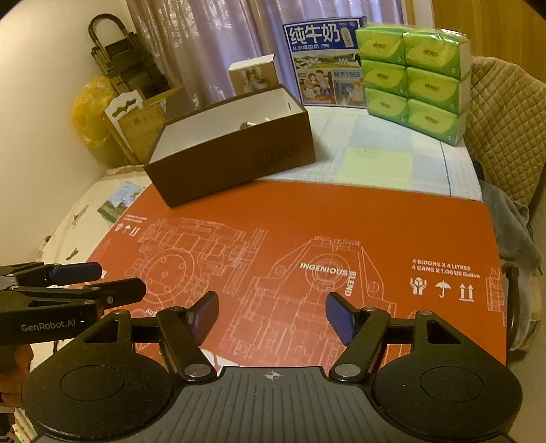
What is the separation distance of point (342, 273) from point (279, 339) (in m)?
0.122

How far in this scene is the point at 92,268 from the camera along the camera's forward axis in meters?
0.187

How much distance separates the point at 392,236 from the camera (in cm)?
35.2

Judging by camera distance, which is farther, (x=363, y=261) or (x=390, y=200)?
(x=390, y=200)

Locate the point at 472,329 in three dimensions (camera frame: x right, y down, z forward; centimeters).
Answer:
(24.3, 11.5, 22.5)

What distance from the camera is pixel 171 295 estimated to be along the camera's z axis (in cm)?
37.6

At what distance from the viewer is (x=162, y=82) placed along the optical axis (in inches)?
68.61

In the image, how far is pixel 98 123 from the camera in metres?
1.260

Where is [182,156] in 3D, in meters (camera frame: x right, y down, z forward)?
(-0.175, -0.152, 0.453)

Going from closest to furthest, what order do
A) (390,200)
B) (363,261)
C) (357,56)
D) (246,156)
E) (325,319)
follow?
(325,319), (363,261), (390,200), (246,156), (357,56)

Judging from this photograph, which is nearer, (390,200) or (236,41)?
(390,200)

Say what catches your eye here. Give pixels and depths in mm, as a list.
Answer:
- box (235, 153): 472 mm

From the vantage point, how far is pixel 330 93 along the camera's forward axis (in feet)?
2.157

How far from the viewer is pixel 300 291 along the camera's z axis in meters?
0.333

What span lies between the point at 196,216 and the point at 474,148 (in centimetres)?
81.0

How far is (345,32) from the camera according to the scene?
1.589ft

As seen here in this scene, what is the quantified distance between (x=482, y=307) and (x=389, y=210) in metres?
0.216

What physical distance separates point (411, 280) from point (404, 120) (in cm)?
43.6
